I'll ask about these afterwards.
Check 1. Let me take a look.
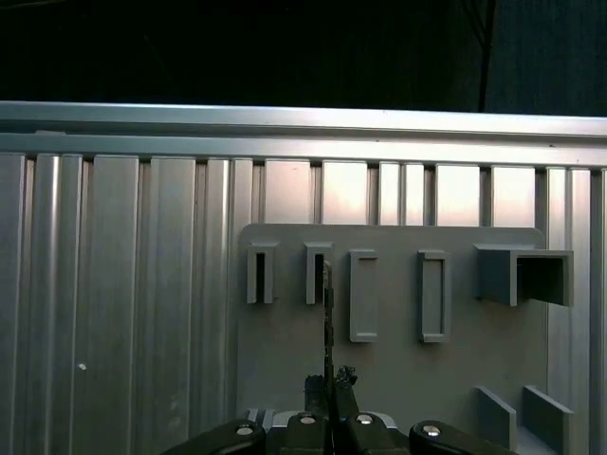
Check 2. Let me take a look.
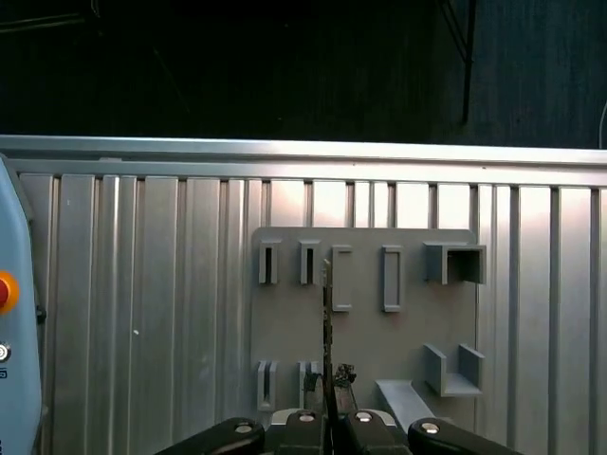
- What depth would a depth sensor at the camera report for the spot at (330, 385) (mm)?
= 151
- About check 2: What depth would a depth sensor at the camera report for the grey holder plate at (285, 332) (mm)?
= 346
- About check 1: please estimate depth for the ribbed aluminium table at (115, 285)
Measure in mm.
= 255
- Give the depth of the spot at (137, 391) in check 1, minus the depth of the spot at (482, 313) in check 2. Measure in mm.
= -100
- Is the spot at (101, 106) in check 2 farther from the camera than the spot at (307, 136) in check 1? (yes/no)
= Yes
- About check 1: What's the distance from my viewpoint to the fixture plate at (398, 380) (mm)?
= 251
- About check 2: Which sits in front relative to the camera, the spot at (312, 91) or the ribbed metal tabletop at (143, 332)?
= ribbed metal tabletop at (143, 332)
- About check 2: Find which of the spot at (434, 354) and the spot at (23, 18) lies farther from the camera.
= spot at (23, 18)
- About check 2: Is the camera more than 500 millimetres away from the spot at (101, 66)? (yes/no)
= Yes
